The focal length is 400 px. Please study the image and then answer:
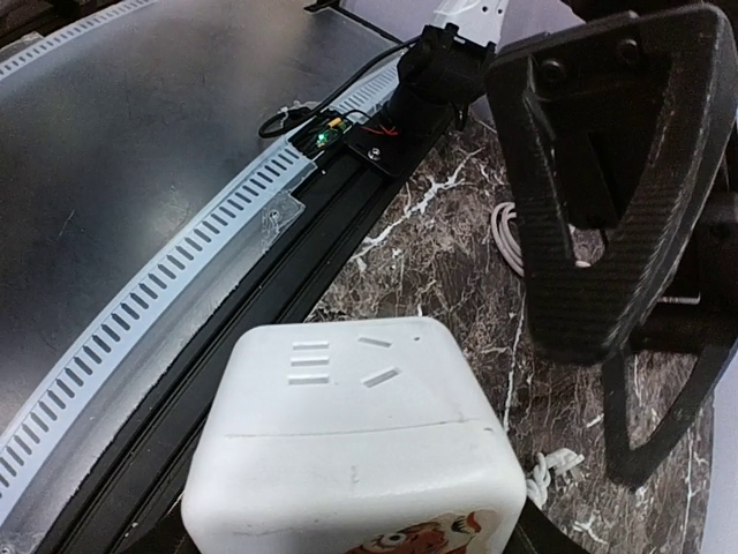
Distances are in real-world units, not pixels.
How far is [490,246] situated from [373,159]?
6.42 inches

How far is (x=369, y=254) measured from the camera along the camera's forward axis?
1.195 ft

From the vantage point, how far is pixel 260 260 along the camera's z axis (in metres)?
0.320

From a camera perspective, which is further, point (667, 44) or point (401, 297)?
point (401, 297)

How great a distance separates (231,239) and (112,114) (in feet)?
0.648

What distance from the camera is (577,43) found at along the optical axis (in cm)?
7.4

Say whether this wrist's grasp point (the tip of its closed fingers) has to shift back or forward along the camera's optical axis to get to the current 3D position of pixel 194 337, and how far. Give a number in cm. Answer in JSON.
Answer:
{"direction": "forward", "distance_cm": 17.9}

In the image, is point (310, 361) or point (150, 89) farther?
point (150, 89)

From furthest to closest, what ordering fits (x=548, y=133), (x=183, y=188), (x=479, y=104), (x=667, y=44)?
1. (x=479, y=104)
2. (x=183, y=188)
3. (x=548, y=133)
4. (x=667, y=44)

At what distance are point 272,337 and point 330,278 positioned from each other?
0.249 meters

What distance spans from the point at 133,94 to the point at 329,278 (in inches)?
11.57

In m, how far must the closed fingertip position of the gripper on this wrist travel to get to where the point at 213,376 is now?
0.203

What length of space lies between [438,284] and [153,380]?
26.6 cm

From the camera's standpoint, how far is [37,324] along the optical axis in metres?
0.226

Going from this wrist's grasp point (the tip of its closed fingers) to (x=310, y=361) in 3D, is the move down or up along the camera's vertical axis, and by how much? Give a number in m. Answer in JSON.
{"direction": "up", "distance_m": 0.035}

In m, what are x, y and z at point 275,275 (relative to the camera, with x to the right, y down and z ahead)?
(-0.068, -0.002, 0.321)

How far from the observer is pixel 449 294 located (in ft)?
1.237

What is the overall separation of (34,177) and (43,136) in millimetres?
53

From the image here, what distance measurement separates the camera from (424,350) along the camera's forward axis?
8.3 centimetres

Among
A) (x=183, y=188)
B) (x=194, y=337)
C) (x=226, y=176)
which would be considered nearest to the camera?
(x=194, y=337)

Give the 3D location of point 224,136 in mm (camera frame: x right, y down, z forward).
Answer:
(-134, -141, 363)

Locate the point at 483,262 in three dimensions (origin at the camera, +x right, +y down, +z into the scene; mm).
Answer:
(136, -17, 415)

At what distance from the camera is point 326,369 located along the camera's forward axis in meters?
0.078

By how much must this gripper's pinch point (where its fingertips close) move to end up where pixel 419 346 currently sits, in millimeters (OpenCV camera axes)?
(13, -37, -9)

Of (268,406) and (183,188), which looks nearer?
(268,406)

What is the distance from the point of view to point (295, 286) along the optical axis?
32.2 cm

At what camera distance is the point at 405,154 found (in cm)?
43.2
